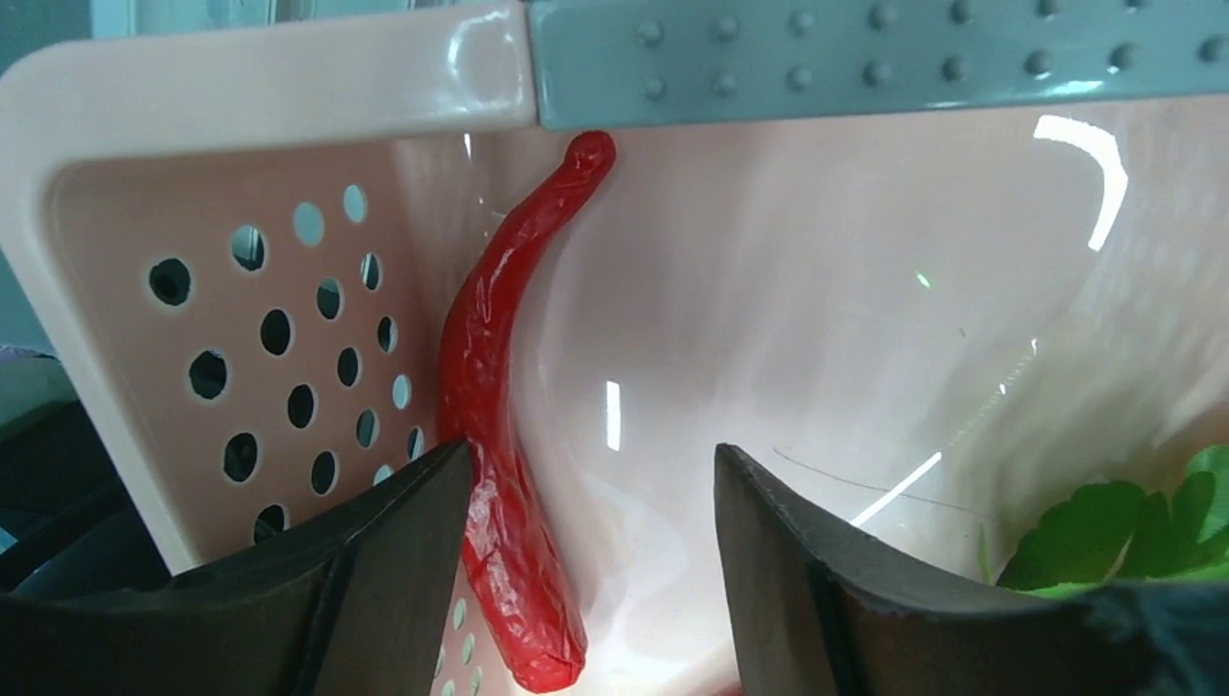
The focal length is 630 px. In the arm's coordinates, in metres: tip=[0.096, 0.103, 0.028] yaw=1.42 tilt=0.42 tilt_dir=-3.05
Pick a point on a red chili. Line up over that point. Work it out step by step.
Red chili: at (513, 569)
Where the gripper would land: (604, 404)
Offset right in the picture: about -0.018 m
Offset up in the picture: about -0.029 m
Picture right, in the arm's axes = (cos(yaw), sin(yaw)) = (cos(1.42), sin(1.42)) = (0.150, 0.989)
Picture up, in the arm's axes = (-sin(yaw), cos(yaw)) = (-0.989, 0.150)
Move = offset right * picture right + offset up * picture up = -0.018 * (0.150, 0.989) + (-0.029) * (-0.989, 0.150) = (0.026, -0.022) m
Target = tip + move = (0.096, 0.103) + (0.026, -0.022) = (0.122, 0.081) m
Length of the move = sqrt(0.026^2 + (-0.022)^2) = 0.034 m
Lined up before the move (within 0.02 m)? 0.034 >= 0.02, so no
